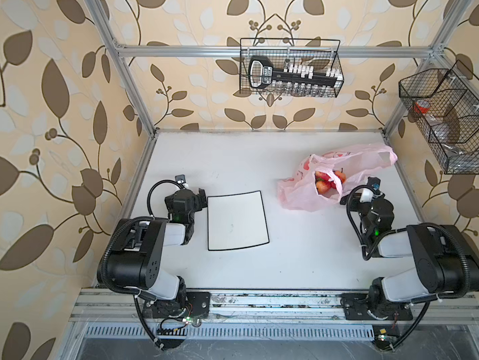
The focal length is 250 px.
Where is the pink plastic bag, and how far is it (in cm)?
(326, 175), 63.3 cm
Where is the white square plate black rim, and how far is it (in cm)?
(232, 224), 91.2 cm
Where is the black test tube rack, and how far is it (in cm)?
(262, 74), 86.5 cm
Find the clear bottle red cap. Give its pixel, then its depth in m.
(437, 127), 0.714 m
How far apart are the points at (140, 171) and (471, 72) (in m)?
1.286
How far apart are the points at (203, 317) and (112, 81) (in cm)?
88.2
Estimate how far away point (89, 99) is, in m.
0.832
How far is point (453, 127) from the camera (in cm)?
80.6
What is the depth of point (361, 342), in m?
0.697
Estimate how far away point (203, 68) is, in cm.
100.7
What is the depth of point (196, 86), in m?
1.079
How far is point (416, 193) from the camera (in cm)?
106.1
